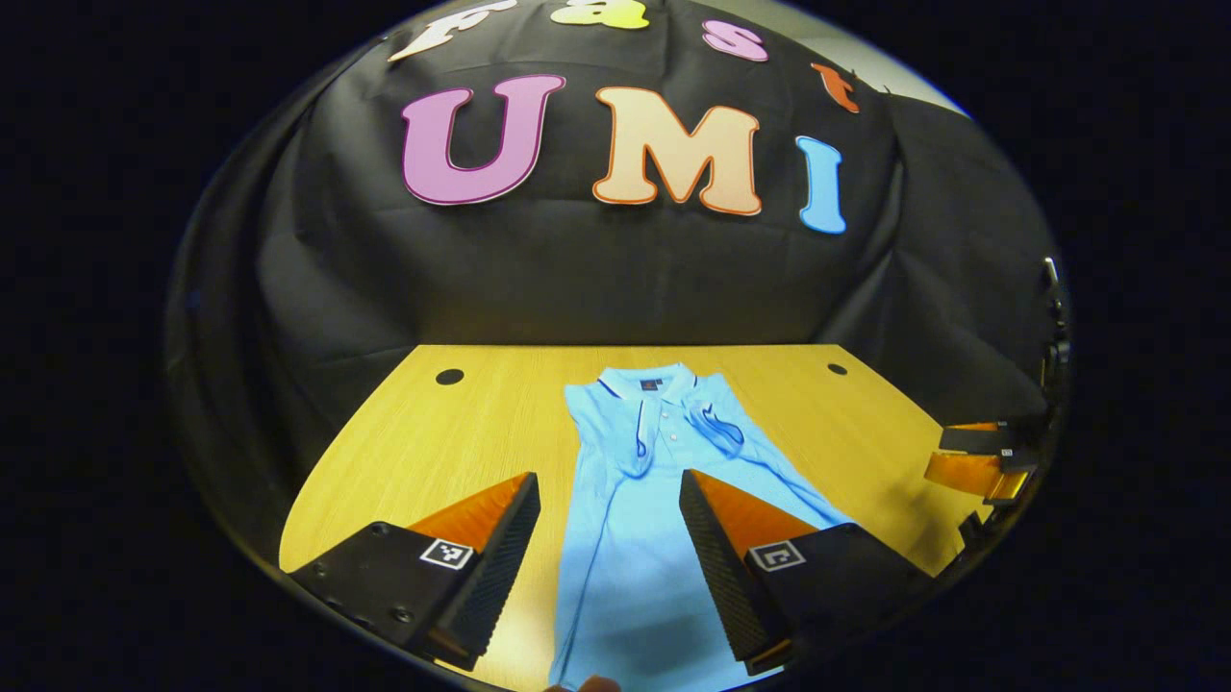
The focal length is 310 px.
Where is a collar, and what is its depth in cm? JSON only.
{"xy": [617, 381], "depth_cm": 51.9}
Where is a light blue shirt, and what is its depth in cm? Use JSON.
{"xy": [660, 419], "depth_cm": 41.1}
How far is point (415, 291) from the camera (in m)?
0.506
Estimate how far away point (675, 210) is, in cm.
48.8
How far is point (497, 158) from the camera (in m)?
0.385
